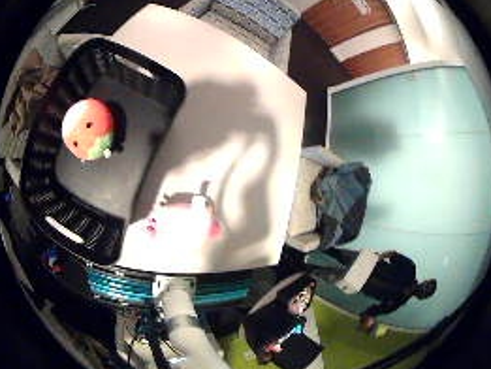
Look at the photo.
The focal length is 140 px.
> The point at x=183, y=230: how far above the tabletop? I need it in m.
0.08
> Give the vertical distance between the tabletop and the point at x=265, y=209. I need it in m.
0.00
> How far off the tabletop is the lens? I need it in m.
0.37
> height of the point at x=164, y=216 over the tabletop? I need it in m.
0.07
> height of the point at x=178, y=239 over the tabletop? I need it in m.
0.08
